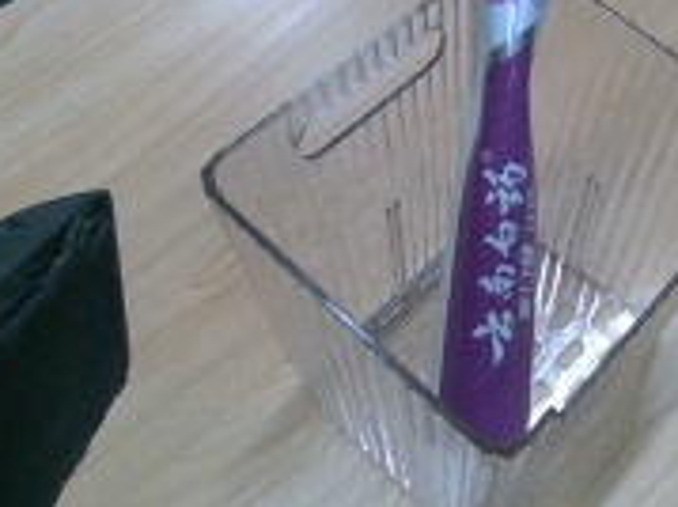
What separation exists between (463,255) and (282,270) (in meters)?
0.06

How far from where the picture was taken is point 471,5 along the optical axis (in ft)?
0.65

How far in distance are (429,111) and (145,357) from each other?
132mm

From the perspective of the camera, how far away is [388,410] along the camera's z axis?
19.3cm

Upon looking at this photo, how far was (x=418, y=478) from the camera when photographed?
22.5cm

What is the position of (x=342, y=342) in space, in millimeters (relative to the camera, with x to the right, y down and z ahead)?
(1, 19, 178)

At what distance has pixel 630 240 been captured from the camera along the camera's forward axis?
0.25 m

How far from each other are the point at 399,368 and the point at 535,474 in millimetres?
63

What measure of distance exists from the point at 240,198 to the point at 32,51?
0.750ft

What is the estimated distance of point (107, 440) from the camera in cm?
27.6

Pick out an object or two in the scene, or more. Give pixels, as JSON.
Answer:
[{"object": "clear holder", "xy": [354, 274]}]

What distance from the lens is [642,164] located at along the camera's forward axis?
8.93 inches

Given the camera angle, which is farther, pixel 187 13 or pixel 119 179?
pixel 187 13

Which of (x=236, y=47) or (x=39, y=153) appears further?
(x=236, y=47)

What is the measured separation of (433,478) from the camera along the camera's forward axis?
20.7 cm

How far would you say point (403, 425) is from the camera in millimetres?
192

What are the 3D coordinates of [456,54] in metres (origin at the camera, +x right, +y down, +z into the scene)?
(0.033, -0.055, 0.223)

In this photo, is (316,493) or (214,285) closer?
(316,493)
